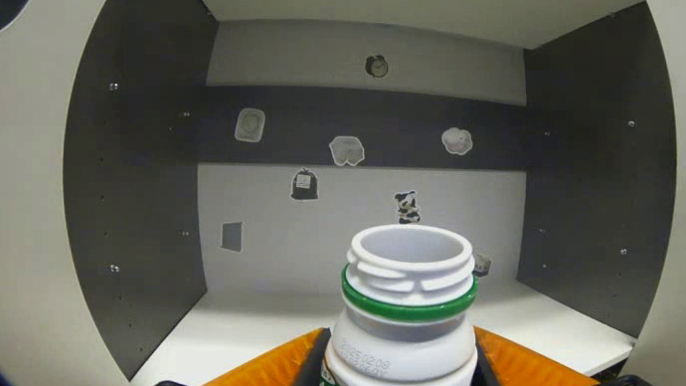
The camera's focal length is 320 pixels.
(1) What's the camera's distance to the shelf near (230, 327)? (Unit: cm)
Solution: approximately 33.3 cm
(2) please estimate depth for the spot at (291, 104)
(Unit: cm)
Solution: approximately 41.5 cm
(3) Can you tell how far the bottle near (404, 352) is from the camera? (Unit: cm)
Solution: approximately 7.6 cm
